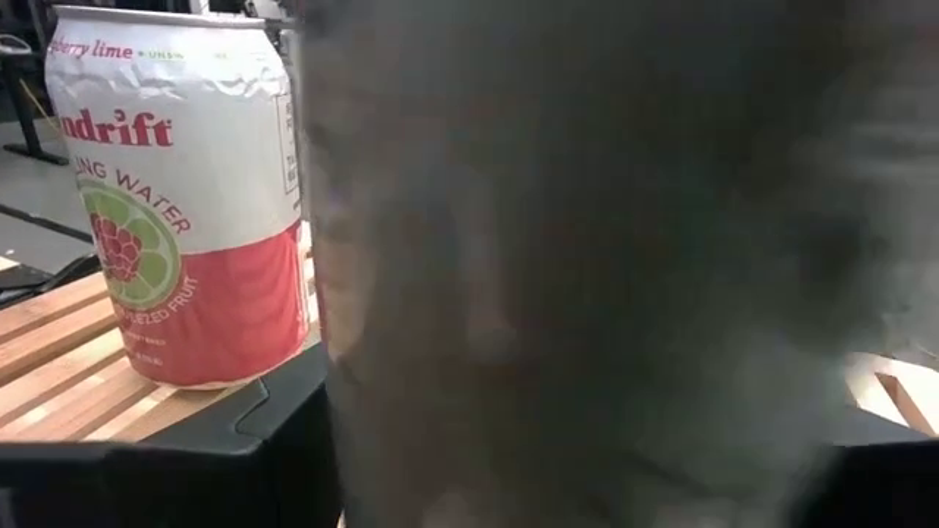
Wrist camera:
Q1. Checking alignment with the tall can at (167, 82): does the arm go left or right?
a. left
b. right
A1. a

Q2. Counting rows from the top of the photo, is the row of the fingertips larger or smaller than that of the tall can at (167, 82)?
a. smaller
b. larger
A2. b

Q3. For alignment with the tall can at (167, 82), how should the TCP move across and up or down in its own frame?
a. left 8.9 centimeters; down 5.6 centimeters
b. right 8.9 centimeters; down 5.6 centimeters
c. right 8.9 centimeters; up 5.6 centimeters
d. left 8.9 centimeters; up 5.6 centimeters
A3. d

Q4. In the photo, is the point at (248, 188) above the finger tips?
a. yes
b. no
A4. a

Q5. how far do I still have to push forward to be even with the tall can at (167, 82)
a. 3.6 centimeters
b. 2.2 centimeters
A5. a

